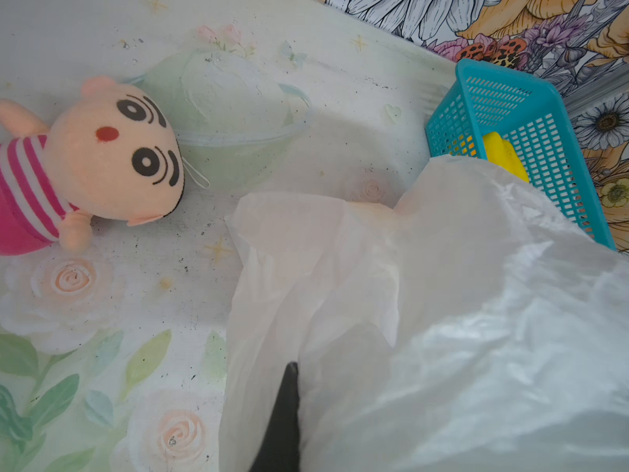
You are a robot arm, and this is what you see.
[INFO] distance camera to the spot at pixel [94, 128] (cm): 19.7
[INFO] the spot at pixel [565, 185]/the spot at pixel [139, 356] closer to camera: spot at pixel [139, 356]
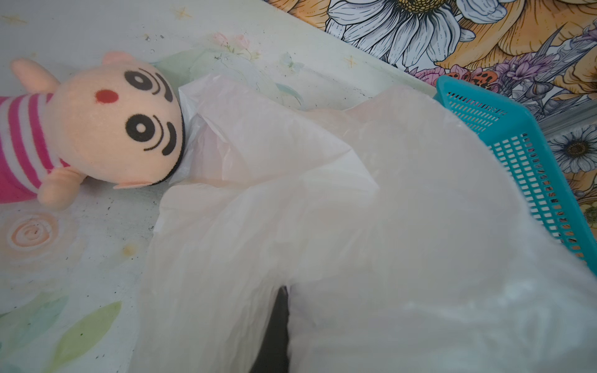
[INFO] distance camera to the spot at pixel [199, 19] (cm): 35.7
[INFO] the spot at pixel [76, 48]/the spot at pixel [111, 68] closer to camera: spot at pixel [111, 68]
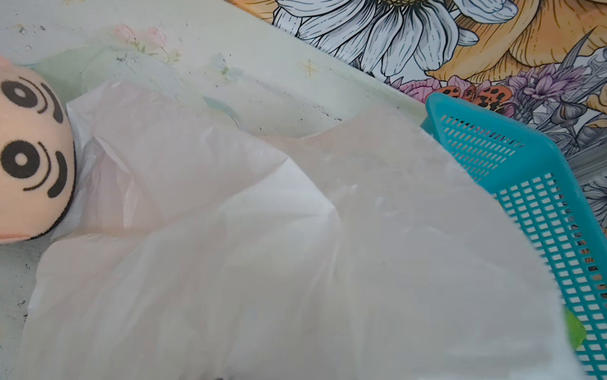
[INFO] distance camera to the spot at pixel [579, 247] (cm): 52.6
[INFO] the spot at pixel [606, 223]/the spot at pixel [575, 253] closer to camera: spot at pixel [575, 253]
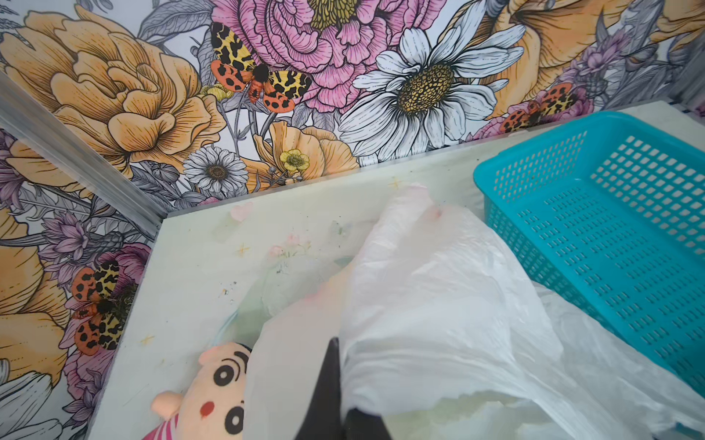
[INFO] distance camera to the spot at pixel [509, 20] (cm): 39.4
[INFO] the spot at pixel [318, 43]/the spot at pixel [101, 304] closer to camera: spot at pixel [318, 43]
